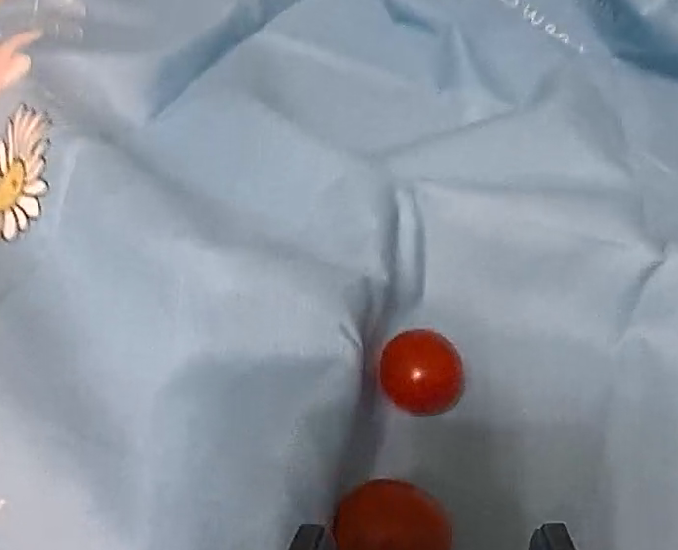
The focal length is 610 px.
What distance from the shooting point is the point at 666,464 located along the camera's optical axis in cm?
18.6

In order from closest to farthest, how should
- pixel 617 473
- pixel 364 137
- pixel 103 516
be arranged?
1. pixel 103 516
2. pixel 617 473
3. pixel 364 137

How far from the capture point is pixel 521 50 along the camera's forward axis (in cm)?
36.7

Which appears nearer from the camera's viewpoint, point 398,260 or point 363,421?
point 363,421

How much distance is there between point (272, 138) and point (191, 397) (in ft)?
0.362

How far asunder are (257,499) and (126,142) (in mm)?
178

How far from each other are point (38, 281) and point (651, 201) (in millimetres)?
276

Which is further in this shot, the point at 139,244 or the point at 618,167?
the point at 618,167

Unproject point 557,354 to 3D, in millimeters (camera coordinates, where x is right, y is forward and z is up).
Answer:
(81, 215, -29)

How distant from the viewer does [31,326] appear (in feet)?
0.638

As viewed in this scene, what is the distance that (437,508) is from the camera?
5.92 inches

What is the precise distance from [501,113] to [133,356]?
0.647 feet

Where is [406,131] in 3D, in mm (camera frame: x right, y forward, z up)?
(31, 291, 70)

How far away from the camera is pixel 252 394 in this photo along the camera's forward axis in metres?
0.168

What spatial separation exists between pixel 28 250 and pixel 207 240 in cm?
8.5

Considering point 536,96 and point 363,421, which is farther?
point 536,96

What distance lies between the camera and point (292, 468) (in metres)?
0.146

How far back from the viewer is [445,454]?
0.603 feet

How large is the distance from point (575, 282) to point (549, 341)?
0.025 metres

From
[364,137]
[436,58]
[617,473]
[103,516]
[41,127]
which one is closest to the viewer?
[103,516]

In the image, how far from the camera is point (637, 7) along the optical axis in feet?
1.233

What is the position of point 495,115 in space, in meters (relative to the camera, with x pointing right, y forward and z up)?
(0.072, 0.278, 0.078)

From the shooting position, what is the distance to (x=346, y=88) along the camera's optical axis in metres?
0.316
